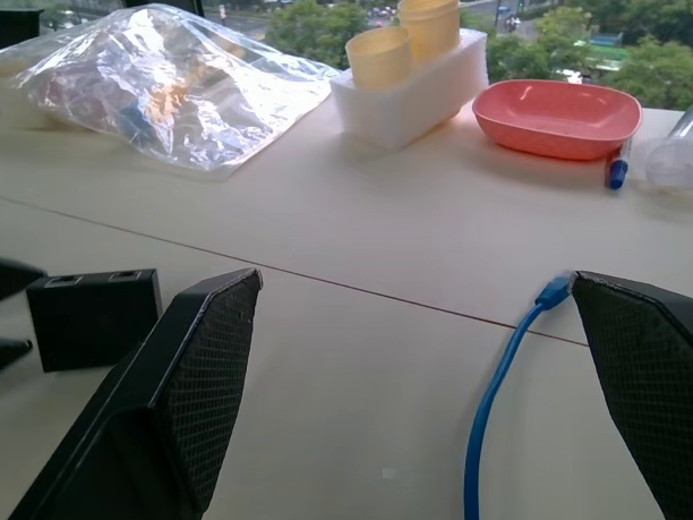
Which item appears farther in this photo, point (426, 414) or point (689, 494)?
point (426, 414)

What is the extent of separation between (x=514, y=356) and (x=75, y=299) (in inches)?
8.29

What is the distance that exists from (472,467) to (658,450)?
0.109 meters

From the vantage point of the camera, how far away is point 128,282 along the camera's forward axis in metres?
0.211

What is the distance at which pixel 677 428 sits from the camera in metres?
0.067

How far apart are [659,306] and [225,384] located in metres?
0.073

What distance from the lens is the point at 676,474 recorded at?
2.66 inches

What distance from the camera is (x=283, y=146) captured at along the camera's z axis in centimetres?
44.6

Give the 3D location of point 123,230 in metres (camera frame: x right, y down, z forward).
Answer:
(-0.168, -0.022, 0.333)

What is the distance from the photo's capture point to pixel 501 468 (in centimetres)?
16.7

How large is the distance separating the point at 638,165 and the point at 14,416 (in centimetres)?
43.4

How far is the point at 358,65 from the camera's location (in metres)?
0.401

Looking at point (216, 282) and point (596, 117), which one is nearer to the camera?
point (216, 282)

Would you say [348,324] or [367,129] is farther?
[367,129]

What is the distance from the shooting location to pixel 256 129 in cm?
46.2

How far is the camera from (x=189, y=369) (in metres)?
0.064

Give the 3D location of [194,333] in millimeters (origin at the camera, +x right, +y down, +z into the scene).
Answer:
(-23, 11, 68)
